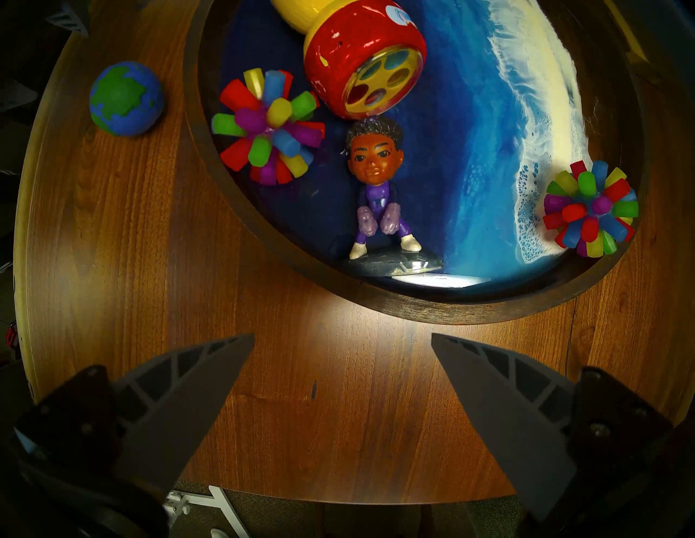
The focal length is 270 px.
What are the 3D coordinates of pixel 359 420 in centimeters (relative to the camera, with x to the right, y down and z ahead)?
(1.5, 14.2, 23.3)

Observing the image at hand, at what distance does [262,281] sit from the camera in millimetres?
224

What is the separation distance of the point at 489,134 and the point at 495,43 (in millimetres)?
94

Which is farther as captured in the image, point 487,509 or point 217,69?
point 487,509

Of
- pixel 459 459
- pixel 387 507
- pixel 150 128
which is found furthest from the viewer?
pixel 387 507

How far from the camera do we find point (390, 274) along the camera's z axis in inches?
7.04

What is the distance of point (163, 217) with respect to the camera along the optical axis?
0.220 m

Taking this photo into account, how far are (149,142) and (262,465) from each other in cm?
32.8

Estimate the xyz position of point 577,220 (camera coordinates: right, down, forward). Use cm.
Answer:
(16.4, -3.3, 16.0)

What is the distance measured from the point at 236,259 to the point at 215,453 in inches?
7.81

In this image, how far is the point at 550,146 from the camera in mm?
201

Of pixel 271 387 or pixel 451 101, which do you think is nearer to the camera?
pixel 451 101

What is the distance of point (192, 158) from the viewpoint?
217mm

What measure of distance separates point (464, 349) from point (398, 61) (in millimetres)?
162

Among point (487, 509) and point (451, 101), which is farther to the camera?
point (487, 509)

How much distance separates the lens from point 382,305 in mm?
176

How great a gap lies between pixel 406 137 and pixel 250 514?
166.6cm

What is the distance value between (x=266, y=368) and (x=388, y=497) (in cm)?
18.9

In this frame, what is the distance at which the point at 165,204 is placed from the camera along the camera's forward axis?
0.220 m

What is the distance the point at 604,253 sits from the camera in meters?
0.169

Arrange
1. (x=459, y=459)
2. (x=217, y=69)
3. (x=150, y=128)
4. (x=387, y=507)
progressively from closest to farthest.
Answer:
(x=217, y=69) → (x=150, y=128) → (x=459, y=459) → (x=387, y=507)

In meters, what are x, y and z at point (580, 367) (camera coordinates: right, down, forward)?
(0.245, 0.104, 0.229)

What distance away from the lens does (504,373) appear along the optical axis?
0.072 metres
